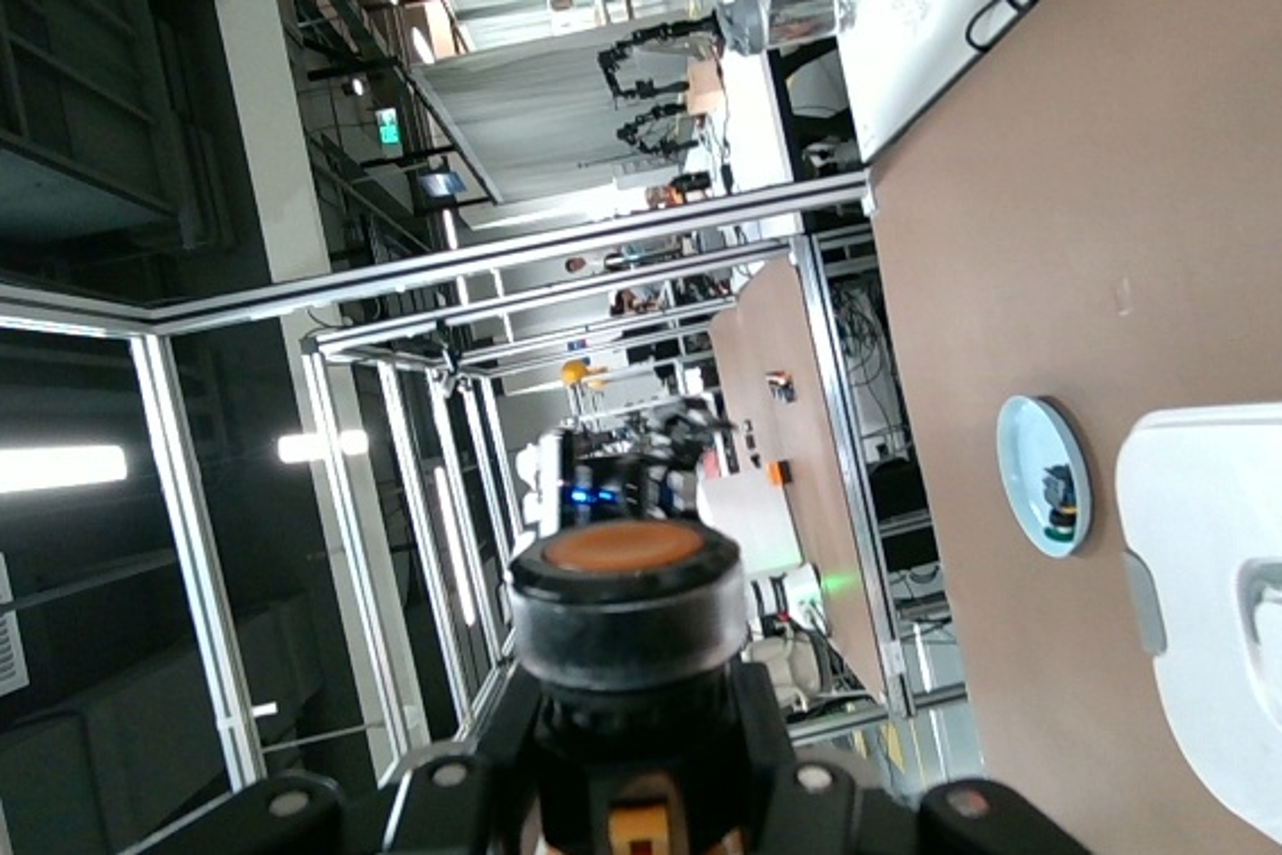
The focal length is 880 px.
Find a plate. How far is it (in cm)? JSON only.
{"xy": [1043, 462], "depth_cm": 97.5}
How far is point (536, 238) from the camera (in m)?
1.382
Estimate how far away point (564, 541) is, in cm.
14.0
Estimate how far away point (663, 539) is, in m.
0.139
